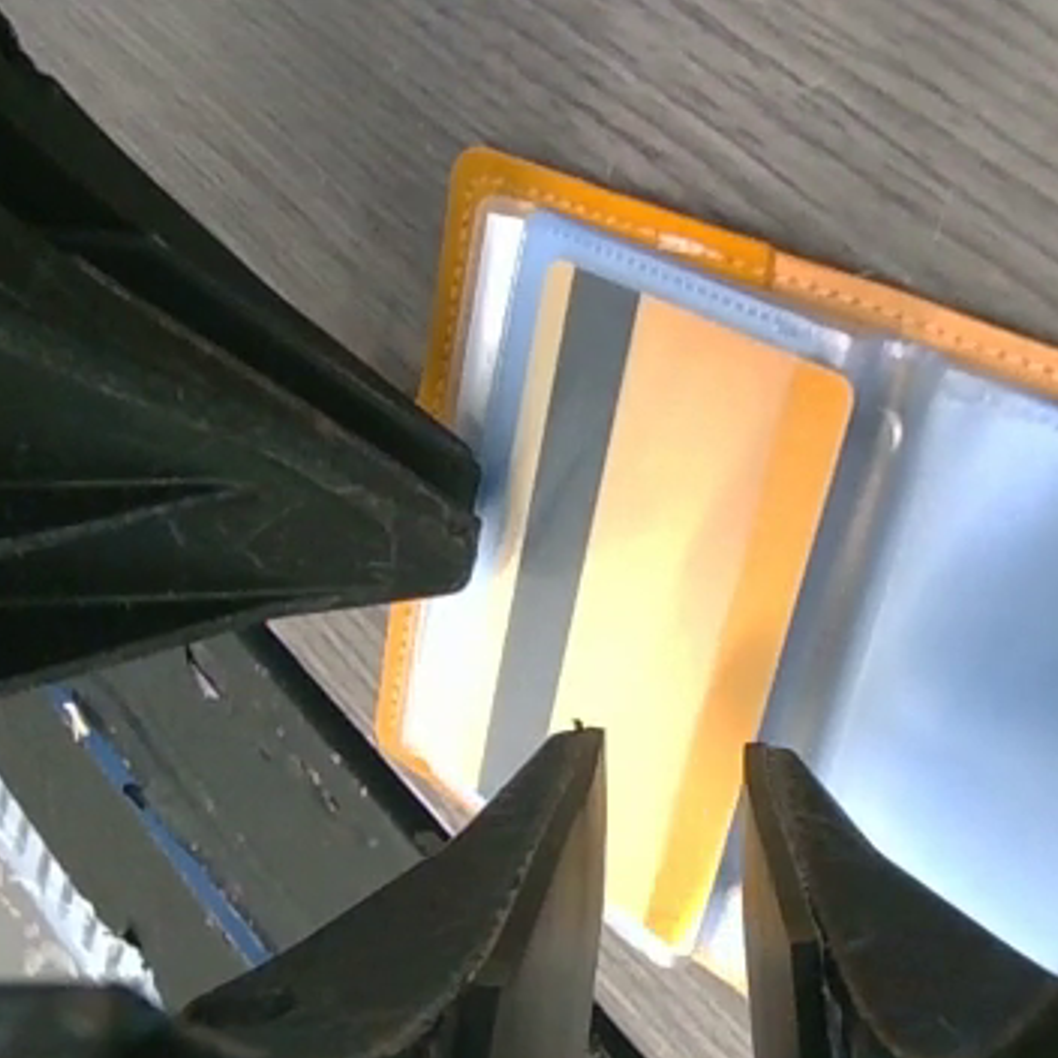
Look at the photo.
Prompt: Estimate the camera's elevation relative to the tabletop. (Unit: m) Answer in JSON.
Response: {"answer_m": 0.148}

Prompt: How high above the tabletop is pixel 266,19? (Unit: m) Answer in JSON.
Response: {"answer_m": 0.000}

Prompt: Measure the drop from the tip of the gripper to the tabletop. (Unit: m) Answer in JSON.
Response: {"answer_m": 0.036}

